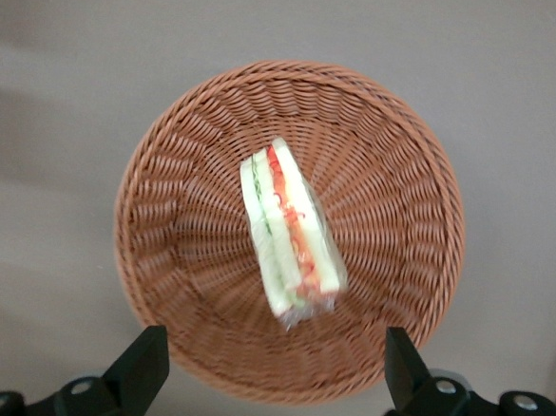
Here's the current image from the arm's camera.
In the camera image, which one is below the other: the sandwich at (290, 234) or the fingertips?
The fingertips
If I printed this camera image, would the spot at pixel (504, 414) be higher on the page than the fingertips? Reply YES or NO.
NO
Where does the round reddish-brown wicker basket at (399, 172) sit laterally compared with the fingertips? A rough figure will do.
Right 10 cm
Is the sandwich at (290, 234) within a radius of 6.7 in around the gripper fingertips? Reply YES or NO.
YES
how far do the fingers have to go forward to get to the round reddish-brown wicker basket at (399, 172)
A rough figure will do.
19 cm
